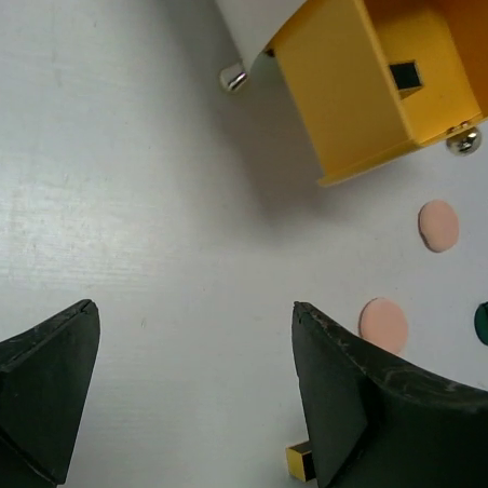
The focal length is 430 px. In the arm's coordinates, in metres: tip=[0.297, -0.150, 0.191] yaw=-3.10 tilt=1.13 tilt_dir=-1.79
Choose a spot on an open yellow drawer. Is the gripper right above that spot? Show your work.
Open yellow drawer: at (367, 85)
Going straight down, the gripper lands at: (83, 324)
Offset right in the picture ≈ 0.114 m
Offset up in the picture ≈ 0.130 m
Picture right, in the arm's axes = (cos(yaw), sin(yaw)) = (cos(-3.10), sin(-3.10)) = (-0.999, -0.042)
Picture up, in the arm's axes = (-sin(yaw), cos(yaw)) = (0.042, -0.999)
Move = offset right · picture right + offset up · picture up = 0.114 · (-0.999, -0.042) + 0.130 · (0.042, -0.999) = (-0.108, -0.135) m
Target = tip + move = (0.297, -0.150) + (-0.108, -0.135) = (0.189, -0.285) m
Distance to move = √((-0.108)² + (-0.135)²) = 0.173 m
Lined up (within 0.02 m)? 0.173 ≥ 0.02, so no
